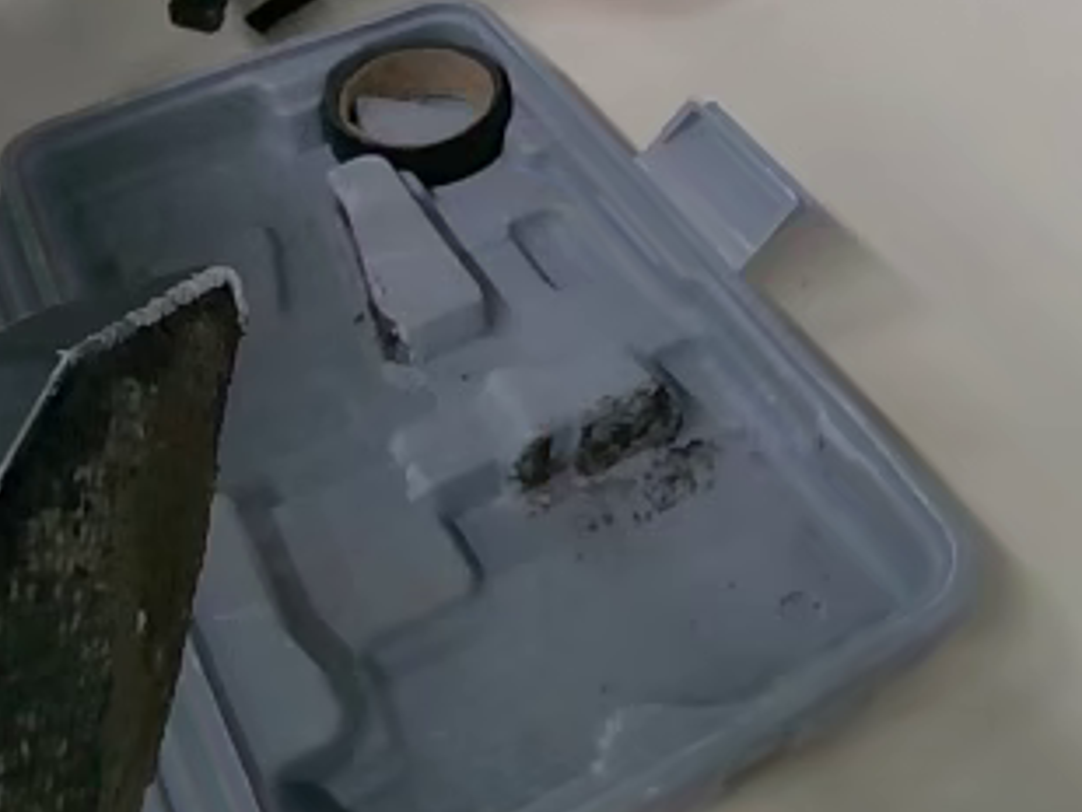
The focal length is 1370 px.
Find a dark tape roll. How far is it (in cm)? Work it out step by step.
Pixel: (418, 71)
Edge pixels: (323, 113), (509, 113)
Apparent span = 509 - 323 = 186 px
Physical span ≈ 4.2 cm
Distance = focal length × physical span / apparent span = 1370 × 4.2 / 186 = 30.9 cm
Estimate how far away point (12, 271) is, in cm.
27.2
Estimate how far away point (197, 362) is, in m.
0.094
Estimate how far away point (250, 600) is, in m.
0.216
